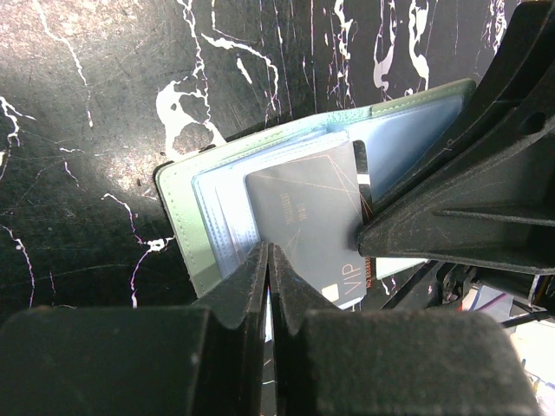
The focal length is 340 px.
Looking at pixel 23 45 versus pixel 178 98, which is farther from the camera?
pixel 178 98

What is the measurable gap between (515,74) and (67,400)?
0.170 meters

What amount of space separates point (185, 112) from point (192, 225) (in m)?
0.044

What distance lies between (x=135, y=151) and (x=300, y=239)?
77mm

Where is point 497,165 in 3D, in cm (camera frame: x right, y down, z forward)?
(8.7, -1.7, 12.9)

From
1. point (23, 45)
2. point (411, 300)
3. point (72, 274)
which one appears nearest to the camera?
point (23, 45)

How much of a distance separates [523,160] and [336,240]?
0.259 feet

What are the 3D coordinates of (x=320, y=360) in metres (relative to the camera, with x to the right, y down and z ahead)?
(0.005, 0.014, 0.031)

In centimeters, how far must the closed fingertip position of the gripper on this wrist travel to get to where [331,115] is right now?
6.7

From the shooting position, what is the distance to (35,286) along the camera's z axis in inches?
4.23

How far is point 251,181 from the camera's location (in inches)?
5.40

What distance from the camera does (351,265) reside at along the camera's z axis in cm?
16.4

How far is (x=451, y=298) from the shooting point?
0.359 m

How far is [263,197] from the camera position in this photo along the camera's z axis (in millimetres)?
140

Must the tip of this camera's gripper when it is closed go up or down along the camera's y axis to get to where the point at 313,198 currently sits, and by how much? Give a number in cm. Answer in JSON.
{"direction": "up", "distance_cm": 2.3}

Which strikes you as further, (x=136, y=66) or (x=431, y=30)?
(x=431, y=30)

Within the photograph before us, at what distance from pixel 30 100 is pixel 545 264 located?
195 mm

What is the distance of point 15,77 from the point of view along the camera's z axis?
92 mm

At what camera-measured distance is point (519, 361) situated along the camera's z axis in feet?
0.103

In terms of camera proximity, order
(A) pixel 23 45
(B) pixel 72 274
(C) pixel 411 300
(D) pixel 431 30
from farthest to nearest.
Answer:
(C) pixel 411 300
(D) pixel 431 30
(B) pixel 72 274
(A) pixel 23 45

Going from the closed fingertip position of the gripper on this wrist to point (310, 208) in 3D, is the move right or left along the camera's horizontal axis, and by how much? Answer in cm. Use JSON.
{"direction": "right", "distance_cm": 1.9}

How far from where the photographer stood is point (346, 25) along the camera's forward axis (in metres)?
0.170

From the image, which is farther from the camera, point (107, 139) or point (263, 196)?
point (263, 196)

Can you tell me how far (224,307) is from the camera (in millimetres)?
77

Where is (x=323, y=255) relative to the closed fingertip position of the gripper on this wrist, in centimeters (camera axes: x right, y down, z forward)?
(2.6, 0.2, 0.8)

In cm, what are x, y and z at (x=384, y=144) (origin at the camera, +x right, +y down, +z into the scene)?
(5.0, -2.9, 15.0)

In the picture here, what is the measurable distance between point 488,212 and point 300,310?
10.4 cm
